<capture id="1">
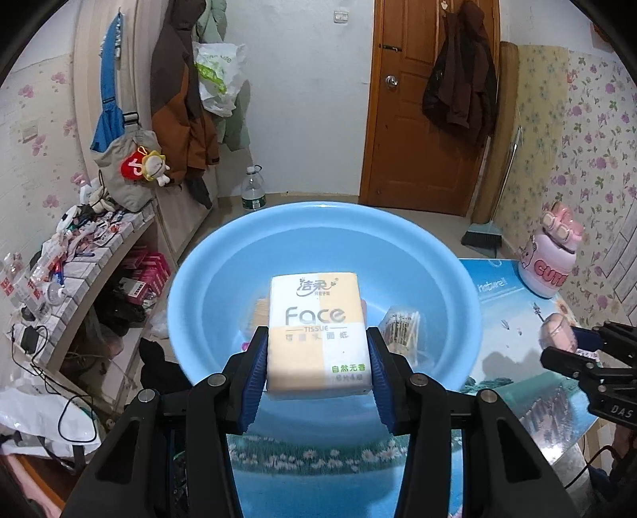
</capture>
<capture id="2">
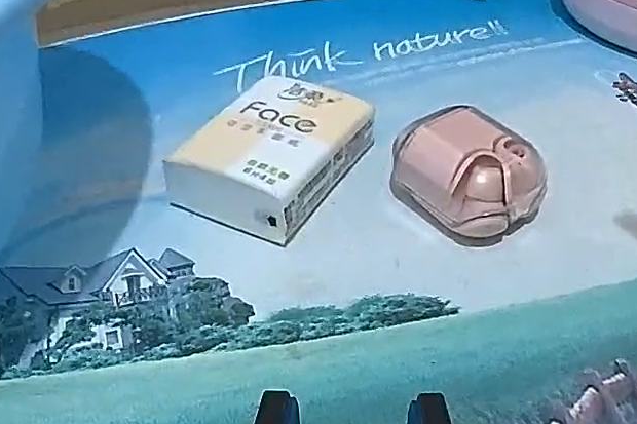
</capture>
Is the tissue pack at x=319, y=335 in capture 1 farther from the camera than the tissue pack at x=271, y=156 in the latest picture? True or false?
False

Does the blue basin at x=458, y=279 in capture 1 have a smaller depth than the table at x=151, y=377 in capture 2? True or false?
False

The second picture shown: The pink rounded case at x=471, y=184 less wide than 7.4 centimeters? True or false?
True

